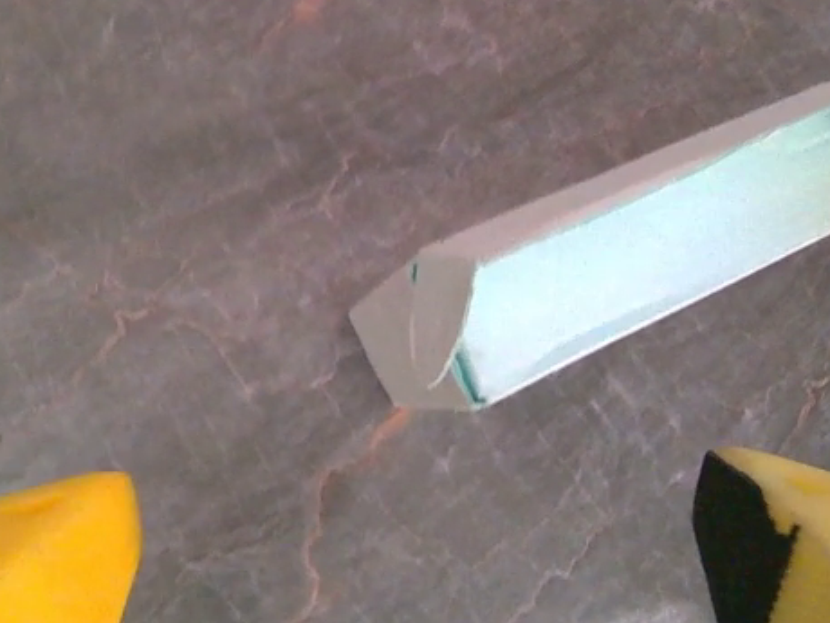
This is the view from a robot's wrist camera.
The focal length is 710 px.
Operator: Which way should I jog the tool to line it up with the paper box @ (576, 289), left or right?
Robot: Right
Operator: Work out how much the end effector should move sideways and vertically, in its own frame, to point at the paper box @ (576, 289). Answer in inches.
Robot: Right by 1.7 inches; down by 1.0 inches
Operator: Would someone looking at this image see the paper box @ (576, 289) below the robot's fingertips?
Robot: No
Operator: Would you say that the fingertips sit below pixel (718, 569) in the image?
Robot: No
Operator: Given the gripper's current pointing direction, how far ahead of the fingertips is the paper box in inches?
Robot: Approximately 3.8 inches
